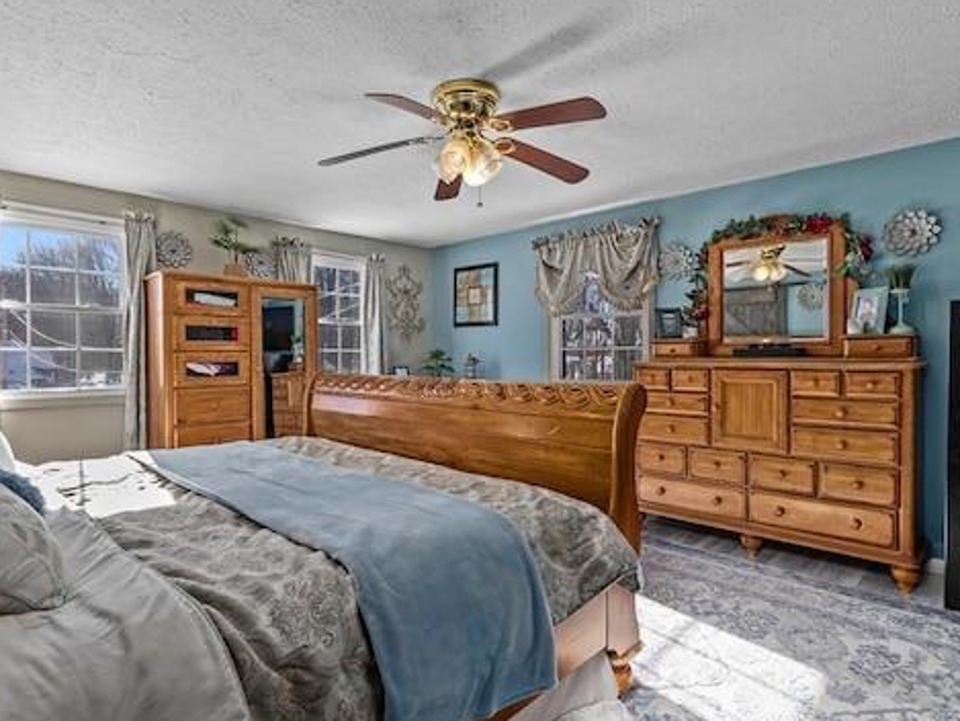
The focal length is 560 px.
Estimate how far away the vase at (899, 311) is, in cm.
318.4
